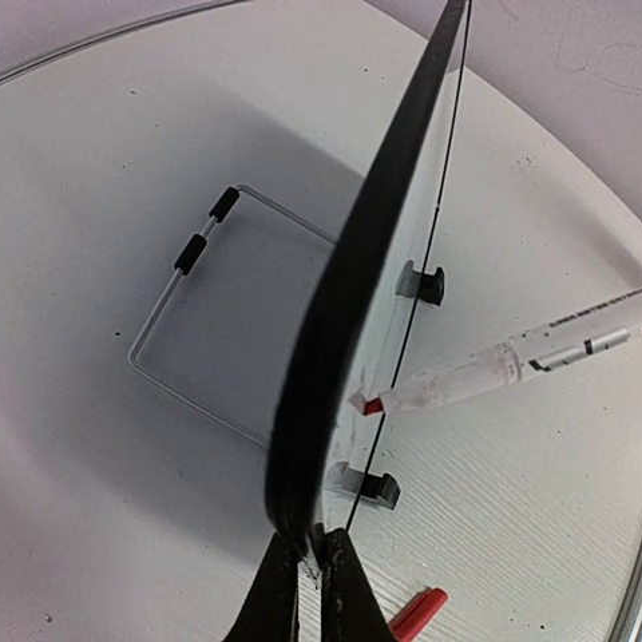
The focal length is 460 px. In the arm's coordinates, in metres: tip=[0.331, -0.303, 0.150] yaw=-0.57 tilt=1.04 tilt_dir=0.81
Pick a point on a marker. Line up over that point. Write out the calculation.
Marker: at (545, 348)
Going straight down, the gripper lands at: (230, 555)
Offset right in the picture ≈ 0.035 m
Offset up in the picture ≈ 0.033 m
Picture right, in the arm's axes = (cos(yaw), sin(yaw)) = (cos(-0.57), sin(-0.57)) = (0.842, -0.540)
Picture up, in the arm's axes = (-sin(yaw), cos(yaw)) = (0.540, 0.842)
Move = offset right × picture right + offset up × picture up = 0.035 × (0.842, -0.540) + 0.033 × (0.540, 0.842) = (0.047, 0.009) m
New position = tip + move = (0.331, -0.303) + (0.047, 0.009) = (0.378, -0.294) m
Length of the move = √(0.047² + 0.009²) = 0.048 m
Lined up before the move (within 0.02 m)? 0.048 ≥ 0.02, so no
